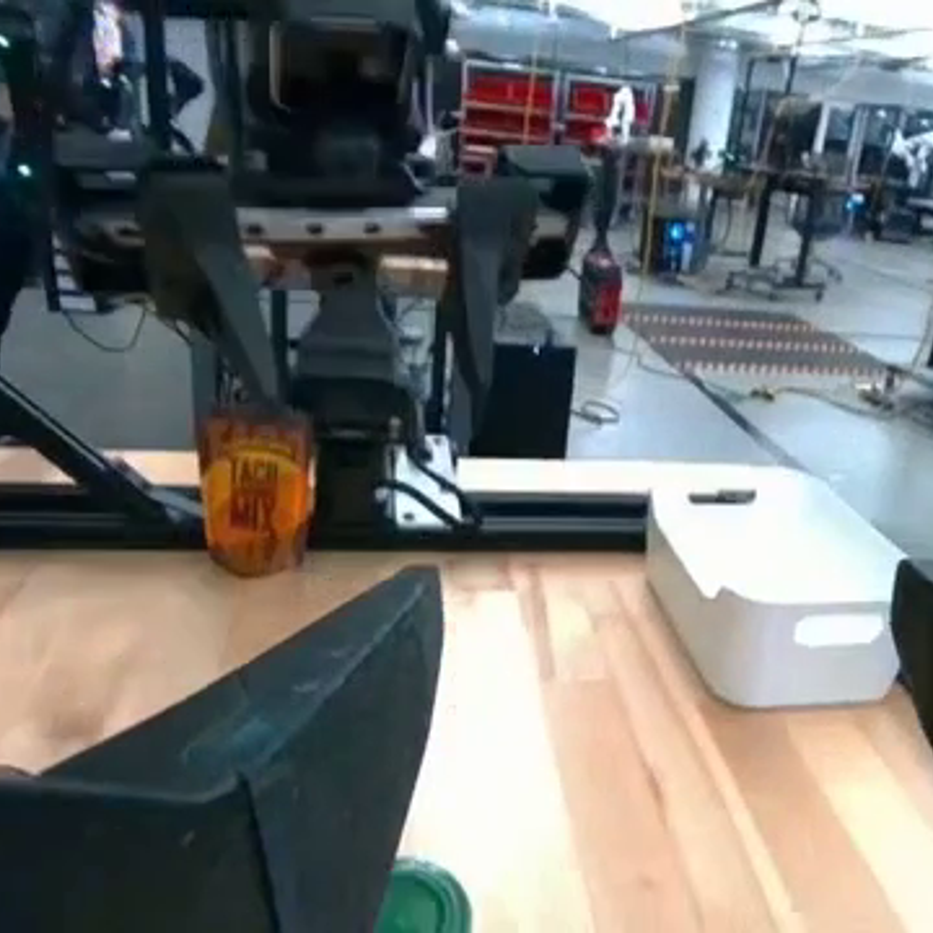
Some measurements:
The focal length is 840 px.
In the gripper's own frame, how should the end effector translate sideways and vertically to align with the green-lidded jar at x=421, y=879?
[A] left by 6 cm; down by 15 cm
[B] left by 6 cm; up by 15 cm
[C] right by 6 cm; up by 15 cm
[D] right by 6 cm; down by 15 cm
A

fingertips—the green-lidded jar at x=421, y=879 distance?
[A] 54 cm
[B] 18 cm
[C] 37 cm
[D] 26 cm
B

